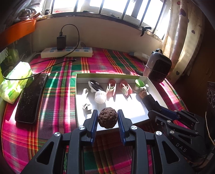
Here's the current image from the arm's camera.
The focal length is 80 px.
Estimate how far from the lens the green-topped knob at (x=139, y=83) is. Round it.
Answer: 0.24m.
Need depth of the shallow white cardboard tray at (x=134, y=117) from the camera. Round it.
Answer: 0.19m.
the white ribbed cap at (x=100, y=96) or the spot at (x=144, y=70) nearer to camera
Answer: The white ribbed cap at (x=100, y=96).
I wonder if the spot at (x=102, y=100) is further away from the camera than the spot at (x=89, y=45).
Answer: No.
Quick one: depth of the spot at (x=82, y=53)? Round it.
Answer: 0.33m.
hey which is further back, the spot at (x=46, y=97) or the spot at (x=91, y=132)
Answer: The spot at (x=46, y=97).
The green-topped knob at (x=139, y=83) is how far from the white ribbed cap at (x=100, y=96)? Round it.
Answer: 0.13m.
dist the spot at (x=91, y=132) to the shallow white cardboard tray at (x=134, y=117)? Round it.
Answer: 0.15m.
